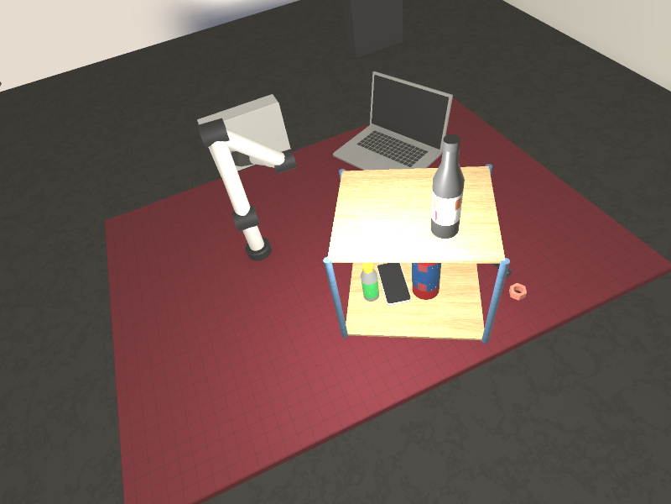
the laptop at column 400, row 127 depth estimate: 1.68 meters
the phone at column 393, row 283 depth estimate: 1.24 meters
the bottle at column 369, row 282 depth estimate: 1.15 meters
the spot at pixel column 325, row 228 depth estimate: 1.44 meters
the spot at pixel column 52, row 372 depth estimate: 2.06 meters
